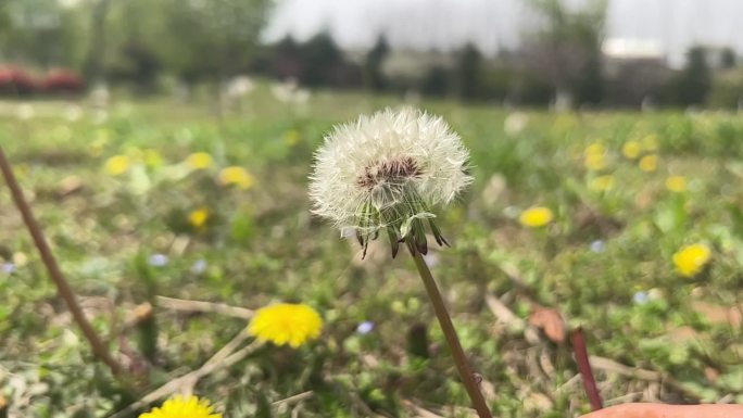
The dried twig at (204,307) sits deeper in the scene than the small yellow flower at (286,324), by 8.8 cm.
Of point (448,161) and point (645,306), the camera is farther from point (645,306).
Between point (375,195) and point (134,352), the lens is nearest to point (375,195).
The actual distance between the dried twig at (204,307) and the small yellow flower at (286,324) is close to 10.4 cm.
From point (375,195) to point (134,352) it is 21.0 cm.
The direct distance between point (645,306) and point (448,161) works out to 22.9 cm.
